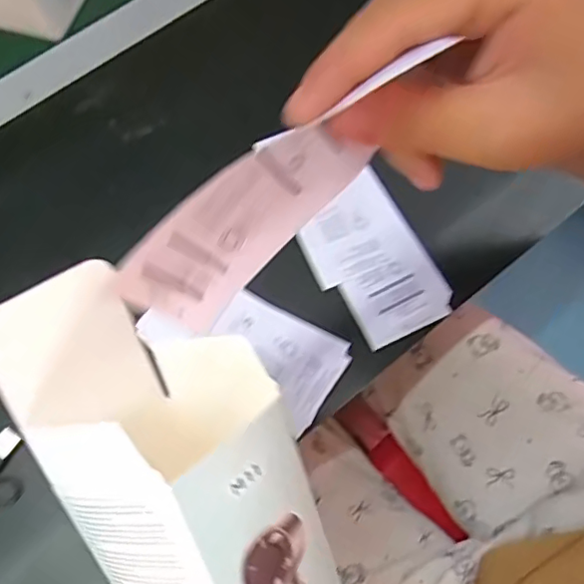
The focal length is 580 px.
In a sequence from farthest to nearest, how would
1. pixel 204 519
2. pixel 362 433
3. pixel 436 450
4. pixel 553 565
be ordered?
pixel 362 433
pixel 436 450
pixel 553 565
pixel 204 519

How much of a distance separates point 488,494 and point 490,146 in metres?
0.381

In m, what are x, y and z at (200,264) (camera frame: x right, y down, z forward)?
(-0.030, -0.009, 0.189)

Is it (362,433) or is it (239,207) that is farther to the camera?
(362,433)

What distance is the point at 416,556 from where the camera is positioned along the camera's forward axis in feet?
1.502

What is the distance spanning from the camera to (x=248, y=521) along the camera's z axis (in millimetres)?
220

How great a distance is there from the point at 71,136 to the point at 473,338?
1.164 feet

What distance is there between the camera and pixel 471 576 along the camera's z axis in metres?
0.411

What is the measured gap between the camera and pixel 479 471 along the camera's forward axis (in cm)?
48.3

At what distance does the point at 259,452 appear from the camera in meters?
0.225

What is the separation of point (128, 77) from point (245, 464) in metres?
0.309

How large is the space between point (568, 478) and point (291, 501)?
0.311 m

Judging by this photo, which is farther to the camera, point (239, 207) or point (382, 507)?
point (382, 507)

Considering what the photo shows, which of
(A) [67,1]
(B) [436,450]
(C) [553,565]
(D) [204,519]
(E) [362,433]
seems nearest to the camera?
(D) [204,519]

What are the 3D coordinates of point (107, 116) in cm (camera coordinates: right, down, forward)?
(-13.2, -12.5, 41.4)

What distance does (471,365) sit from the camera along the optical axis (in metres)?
0.482

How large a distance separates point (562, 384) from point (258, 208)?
0.397 m

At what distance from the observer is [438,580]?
0.417 metres

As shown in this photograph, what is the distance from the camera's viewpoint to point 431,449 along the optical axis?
0.512 meters

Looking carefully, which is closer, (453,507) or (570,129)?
(570,129)

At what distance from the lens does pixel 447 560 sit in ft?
1.446

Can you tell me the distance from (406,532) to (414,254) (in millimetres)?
241

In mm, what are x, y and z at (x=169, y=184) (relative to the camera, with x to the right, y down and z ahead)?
(-85, -75, 404)
